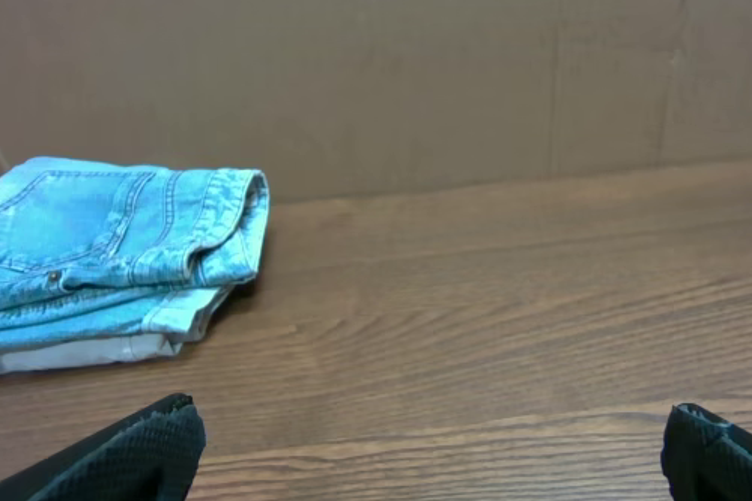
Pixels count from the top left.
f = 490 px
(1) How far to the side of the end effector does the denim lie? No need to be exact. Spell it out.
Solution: two hundred sixty-eight millimetres to the left
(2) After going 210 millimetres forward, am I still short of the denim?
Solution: yes
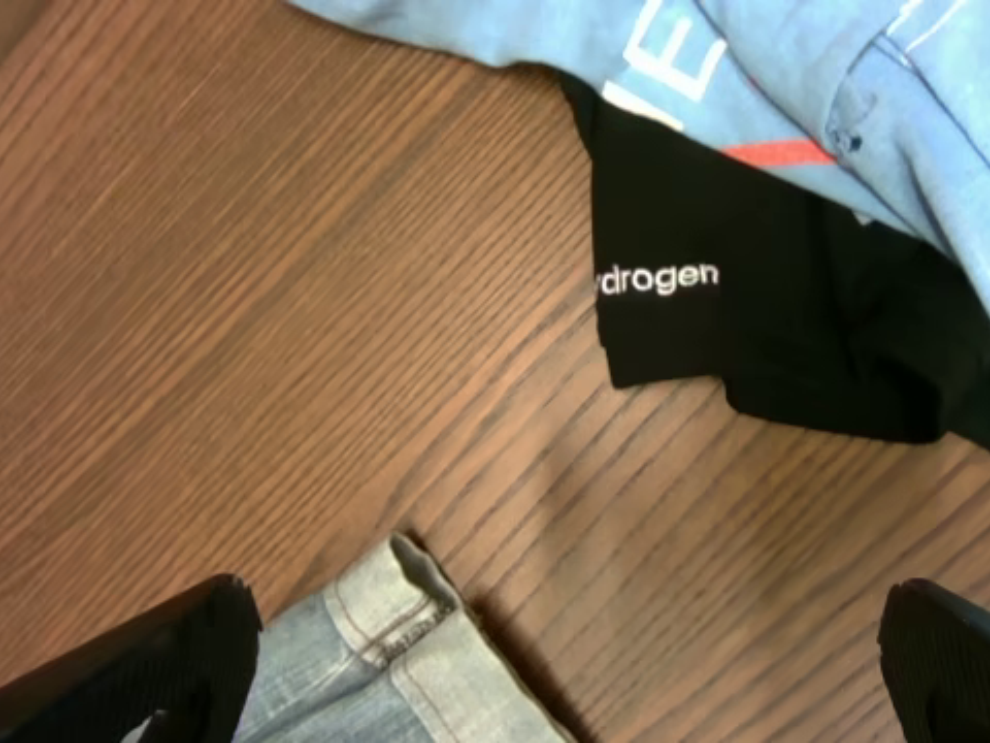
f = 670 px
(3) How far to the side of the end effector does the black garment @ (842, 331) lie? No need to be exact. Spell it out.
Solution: eighty-six millimetres to the right
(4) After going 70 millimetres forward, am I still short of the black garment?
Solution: yes
